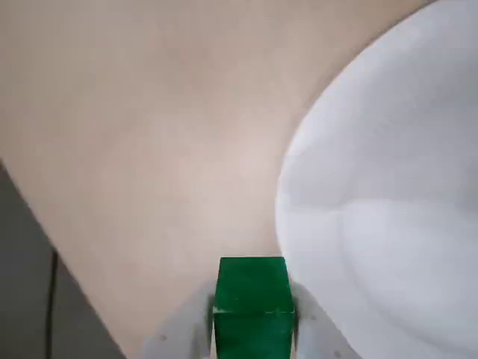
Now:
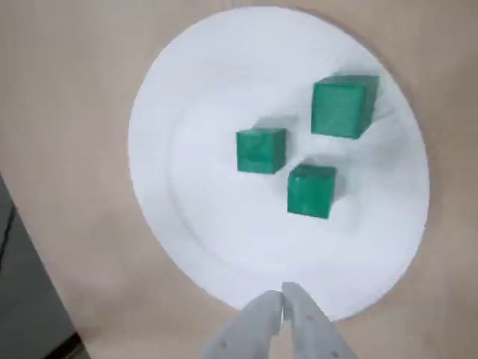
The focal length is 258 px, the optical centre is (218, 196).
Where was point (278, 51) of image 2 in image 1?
out of view
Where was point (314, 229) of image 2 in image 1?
out of view
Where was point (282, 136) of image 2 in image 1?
out of view
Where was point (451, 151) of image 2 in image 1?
out of view
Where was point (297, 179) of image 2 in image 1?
out of view
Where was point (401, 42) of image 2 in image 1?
out of view
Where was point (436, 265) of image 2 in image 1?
out of view
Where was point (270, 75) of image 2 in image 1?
out of view
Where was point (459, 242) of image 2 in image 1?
out of view
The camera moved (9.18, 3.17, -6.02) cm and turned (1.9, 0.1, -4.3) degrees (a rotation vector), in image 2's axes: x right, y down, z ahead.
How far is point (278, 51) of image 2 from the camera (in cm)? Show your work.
Same point in image 1: out of view, so can't triangulate
Estimated depth ≈ 12.8 cm
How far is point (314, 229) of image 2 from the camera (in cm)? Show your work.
Same point in image 1: out of view, so can't triangulate
Estimated depth ≈ 15.3 cm
